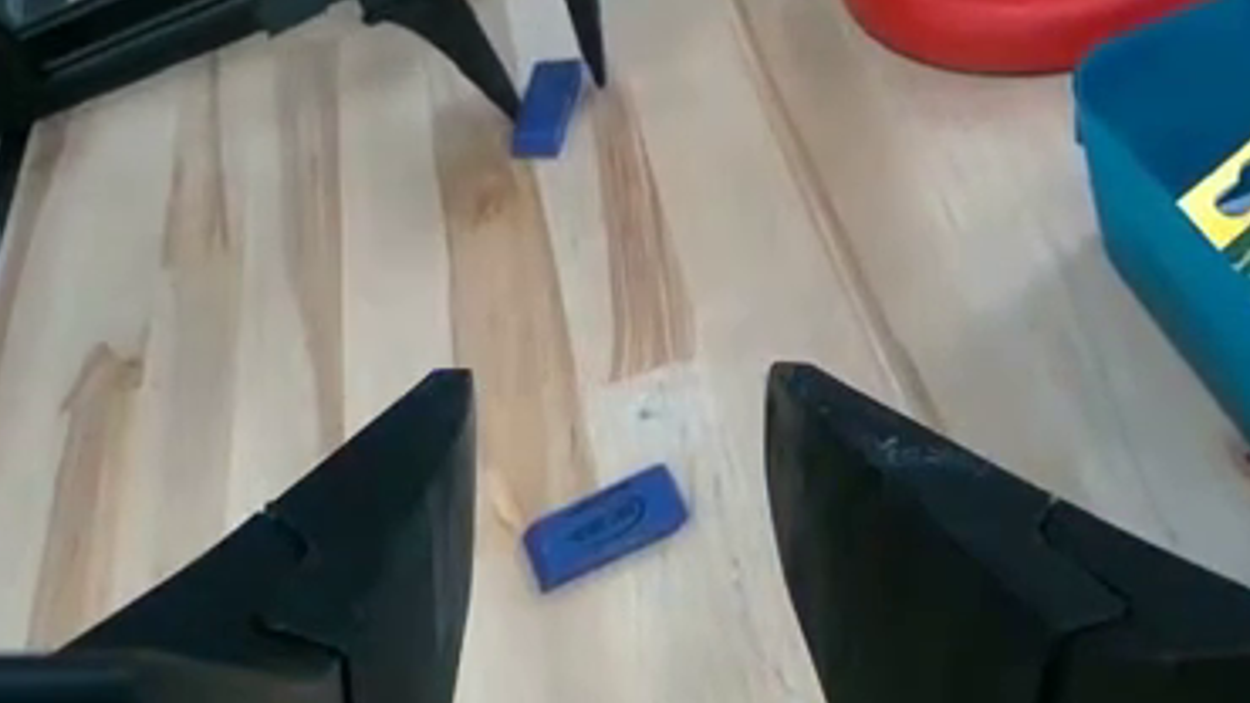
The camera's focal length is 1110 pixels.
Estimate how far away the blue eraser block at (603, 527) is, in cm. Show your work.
Actual size ≈ 4.8 cm
Opposite edges: (532, 561), (678, 492)
Size in pixels = √((678 − 532)² + (561 − 492)²) = 161 px
Distance from the camera = focal length × actual size / size in pixels = 1110 × 4.8 / 161 = 33.1 cm
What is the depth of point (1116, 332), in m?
0.318
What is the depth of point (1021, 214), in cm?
35.3
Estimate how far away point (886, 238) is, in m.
0.366
